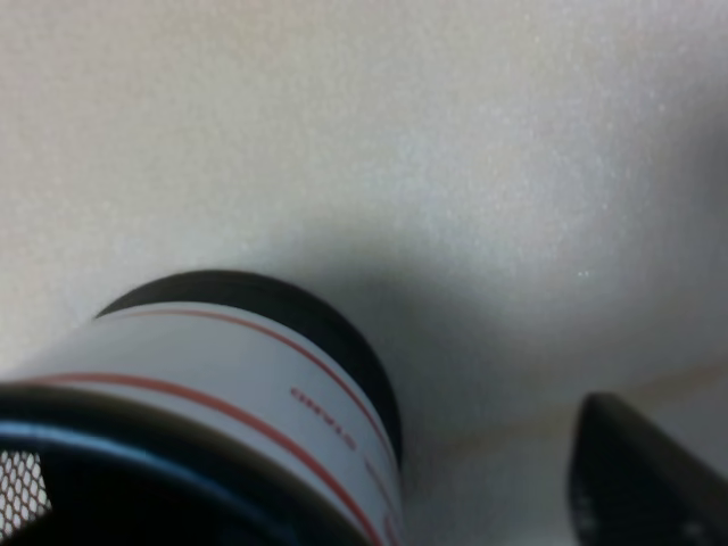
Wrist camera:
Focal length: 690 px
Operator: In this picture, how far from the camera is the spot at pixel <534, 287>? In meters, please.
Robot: 0.165 m
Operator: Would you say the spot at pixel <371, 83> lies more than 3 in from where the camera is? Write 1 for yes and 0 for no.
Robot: 1
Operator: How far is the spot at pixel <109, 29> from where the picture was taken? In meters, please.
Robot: 0.158 m
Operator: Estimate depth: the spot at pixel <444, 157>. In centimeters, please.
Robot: 16.1 cm
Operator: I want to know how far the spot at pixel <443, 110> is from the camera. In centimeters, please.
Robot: 16.0 cm
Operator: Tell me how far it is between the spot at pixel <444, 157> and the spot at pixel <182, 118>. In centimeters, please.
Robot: 6.1 cm
